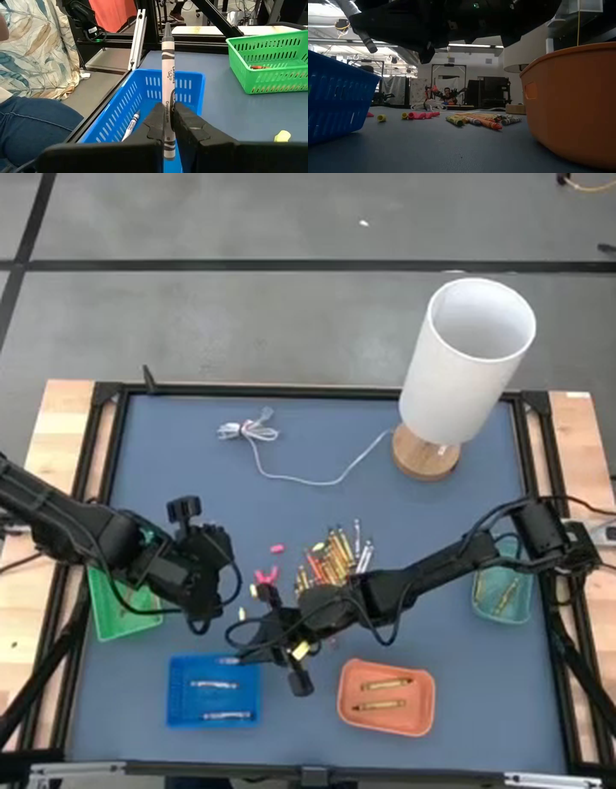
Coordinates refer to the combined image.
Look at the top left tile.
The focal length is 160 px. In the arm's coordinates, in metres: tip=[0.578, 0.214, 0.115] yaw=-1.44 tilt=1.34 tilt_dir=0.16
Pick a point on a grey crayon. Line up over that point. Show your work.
Grey crayon: at (167, 82)
Spot straight below the gripper: (169, 112)
Offset right in the picture ≈ 0.001 m
Offset up in the picture ≈ 0.006 m
Picture right, in the arm's axes = (cos(yaw), sin(yaw)) = (cos(-1.44), sin(-1.44)) = (0.130, -0.991)
Picture up, in the arm's axes = (-sin(yaw), cos(yaw)) = (0.991, 0.130)
Move = offset right · picture right + offset up · picture up = 0.001 · (0.130, -0.991) + 0.006 · (0.991, 0.130) = (0.006, 0.000) m
New position = tip + move = (0.578, 0.214) + (0.006, 0.000) = (0.584, 0.214) m
Distance to move = √(0.006² + 0.000²) = 0.006 m
Already lined up (within 0.02 m)? 0.006 < 0.02, so yes
